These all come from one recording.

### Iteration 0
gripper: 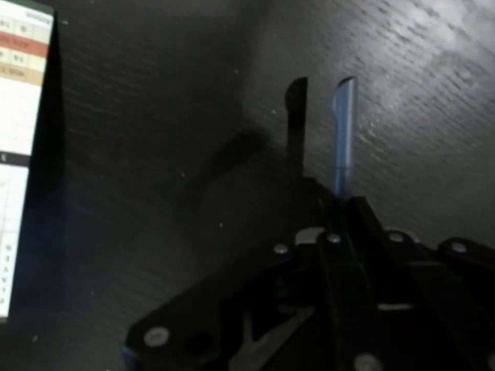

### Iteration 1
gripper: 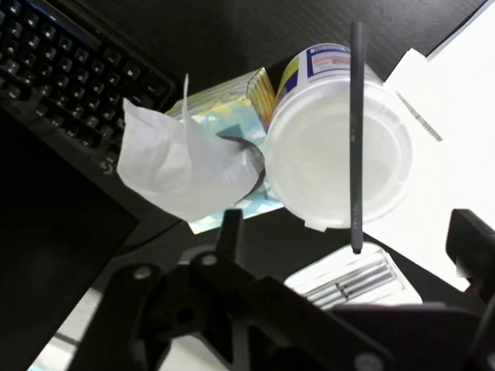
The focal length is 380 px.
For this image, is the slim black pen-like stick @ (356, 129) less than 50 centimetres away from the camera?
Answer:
yes
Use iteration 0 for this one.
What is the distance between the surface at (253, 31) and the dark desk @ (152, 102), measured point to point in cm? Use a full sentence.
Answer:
The distance from the surface at (253, 31) to the dark desk @ (152, 102) is 6.0 centimetres.
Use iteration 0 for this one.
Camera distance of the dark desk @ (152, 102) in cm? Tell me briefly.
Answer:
The scene depth at the dark desk @ (152, 102) is 19.0 centimetres.
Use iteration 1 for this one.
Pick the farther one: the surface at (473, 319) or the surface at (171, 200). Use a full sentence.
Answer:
Looking at the surface at (473, 319) and the surface at (171, 200), the one further back is the surface at (171, 200).
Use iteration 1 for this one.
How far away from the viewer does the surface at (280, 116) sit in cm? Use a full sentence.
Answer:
The distance from the camera to the surface at (280, 116) is 25.9 centimetres.
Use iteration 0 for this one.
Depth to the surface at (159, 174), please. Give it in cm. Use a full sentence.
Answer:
The range from the camera to the surface at (159, 174) is 20.3 centimetres.
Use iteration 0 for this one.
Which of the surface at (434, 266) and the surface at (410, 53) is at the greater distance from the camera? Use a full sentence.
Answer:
Of the surface at (434, 266) and the surface at (410, 53), the one farther from the camera is the surface at (410, 53).
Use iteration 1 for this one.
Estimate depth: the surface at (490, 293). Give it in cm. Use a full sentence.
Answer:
The camera sees the surface at (490, 293) at a depth of 12.5 centimetres.
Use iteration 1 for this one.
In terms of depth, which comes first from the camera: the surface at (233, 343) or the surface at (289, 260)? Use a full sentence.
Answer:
Comparing how far the surface at (233, 343) and the surface at (289, 260) are from the camera, the nearer is the surface at (233, 343).
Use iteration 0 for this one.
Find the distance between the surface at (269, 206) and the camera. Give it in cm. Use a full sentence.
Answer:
The camera sees the surface at (269, 206) at a depth of 20.8 centimetres.
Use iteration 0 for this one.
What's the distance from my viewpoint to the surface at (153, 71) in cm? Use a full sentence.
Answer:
The distance between the lens and the surface at (153, 71) is 18.4 centimetres.
